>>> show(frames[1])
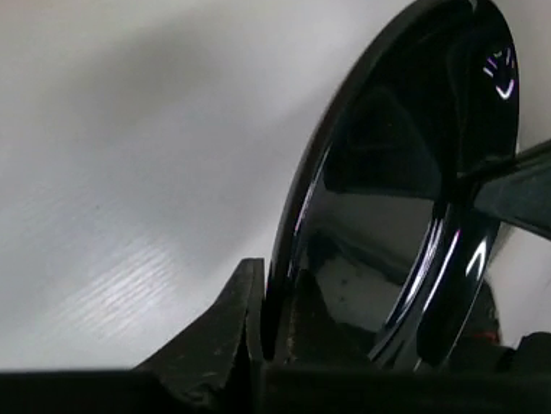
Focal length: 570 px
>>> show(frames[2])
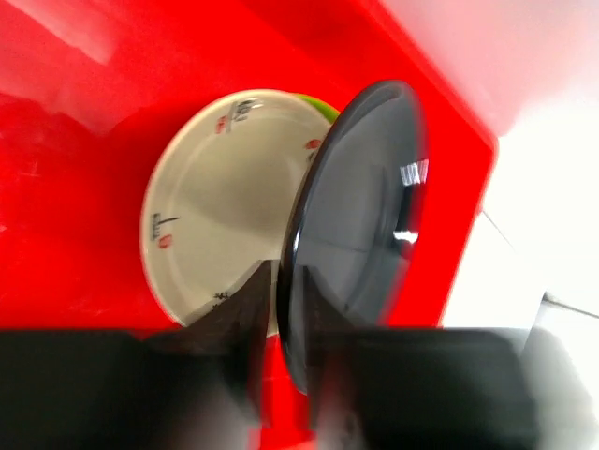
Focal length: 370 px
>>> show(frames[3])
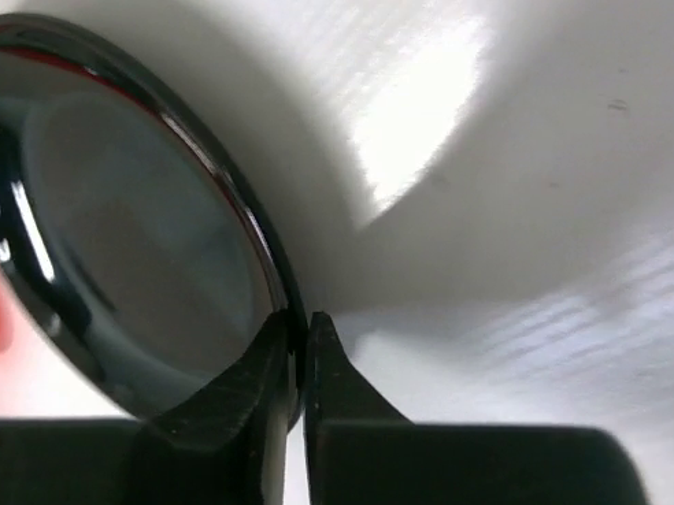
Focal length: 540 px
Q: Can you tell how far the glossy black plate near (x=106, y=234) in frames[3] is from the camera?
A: It's about 17.7 centimeters away.
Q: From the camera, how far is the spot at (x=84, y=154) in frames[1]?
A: I'd estimate 31.9 centimeters.
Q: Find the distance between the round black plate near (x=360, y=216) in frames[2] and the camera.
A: Roughly 19.7 centimeters from the viewpoint.
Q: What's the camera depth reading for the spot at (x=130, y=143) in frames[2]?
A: I'd estimate 20.8 centimeters.
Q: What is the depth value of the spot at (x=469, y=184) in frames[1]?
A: Estimated at 22.7 centimeters.
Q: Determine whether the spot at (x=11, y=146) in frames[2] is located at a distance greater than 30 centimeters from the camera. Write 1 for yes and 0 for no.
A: 0
